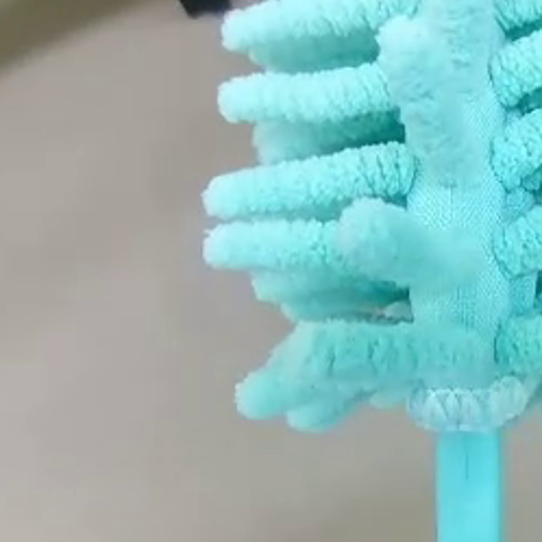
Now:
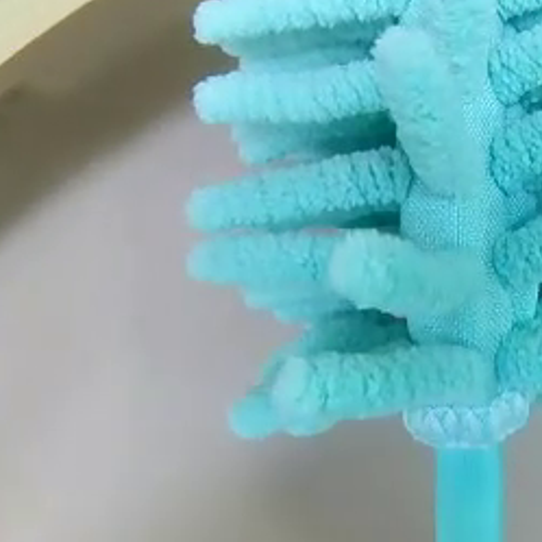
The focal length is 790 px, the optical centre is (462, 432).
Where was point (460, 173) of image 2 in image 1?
moved
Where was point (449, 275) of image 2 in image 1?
moved
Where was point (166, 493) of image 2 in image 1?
hidden
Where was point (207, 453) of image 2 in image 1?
hidden
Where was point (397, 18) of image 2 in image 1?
moved
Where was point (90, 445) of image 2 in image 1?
hidden
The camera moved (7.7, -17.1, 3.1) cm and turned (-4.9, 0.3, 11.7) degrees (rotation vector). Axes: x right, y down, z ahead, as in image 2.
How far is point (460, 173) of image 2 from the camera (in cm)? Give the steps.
Same point in image 1: it moved, so can't triangulate
Depth ≈ 9.2 cm
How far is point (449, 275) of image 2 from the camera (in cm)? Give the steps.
Same point in image 1: it moved, so can't triangulate
Depth ≈ 9.5 cm
